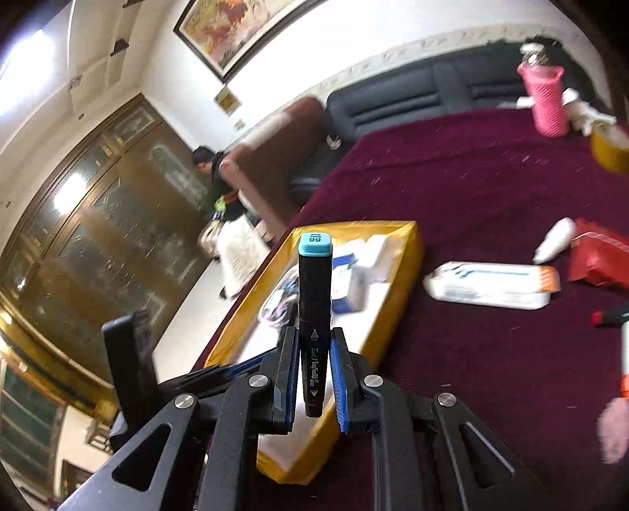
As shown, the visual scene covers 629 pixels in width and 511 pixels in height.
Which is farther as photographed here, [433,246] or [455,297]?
[433,246]

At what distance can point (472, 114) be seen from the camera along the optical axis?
0.404m

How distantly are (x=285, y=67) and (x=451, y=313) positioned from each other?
6.805ft

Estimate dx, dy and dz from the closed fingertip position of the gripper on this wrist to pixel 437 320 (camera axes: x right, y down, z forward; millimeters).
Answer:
(127, 14, 89)

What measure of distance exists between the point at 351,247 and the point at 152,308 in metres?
3.088

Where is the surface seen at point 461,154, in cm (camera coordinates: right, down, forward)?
(27.9, -21.8, 34.7)

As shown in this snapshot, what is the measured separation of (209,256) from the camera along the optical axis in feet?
8.795

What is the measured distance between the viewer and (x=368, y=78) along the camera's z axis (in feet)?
3.852

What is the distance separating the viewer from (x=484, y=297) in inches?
7.37

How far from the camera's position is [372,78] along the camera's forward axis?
1.131 metres

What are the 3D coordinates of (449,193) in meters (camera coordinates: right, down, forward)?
(0.212, -0.119, 0.312)

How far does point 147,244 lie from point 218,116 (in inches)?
68.95

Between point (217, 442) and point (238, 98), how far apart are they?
2594 millimetres

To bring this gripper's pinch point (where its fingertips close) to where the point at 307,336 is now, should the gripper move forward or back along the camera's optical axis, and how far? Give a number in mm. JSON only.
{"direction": "back", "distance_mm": 19}

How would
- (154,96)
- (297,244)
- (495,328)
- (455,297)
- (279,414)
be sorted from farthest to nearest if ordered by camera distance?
1. (154,96)
2. (297,244)
3. (455,297)
4. (495,328)
5. (279,414)

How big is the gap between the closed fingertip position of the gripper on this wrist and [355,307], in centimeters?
15.8

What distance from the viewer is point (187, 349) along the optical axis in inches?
79.21

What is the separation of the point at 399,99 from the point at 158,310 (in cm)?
326.9

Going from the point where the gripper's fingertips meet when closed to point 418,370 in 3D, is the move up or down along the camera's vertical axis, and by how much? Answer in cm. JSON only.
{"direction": "down", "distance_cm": 5.7}

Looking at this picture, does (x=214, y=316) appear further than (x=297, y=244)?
Yes

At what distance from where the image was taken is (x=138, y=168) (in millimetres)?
2295

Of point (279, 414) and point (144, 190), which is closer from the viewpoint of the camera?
point (279, 414)

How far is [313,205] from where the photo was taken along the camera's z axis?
527 millimetres

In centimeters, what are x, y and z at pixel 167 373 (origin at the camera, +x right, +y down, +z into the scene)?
(-144.9, 103.4, 196.8)

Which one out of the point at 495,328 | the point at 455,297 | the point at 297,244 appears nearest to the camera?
the point at 495,328

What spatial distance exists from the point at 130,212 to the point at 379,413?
3.276 m

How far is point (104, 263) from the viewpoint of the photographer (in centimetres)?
212.7
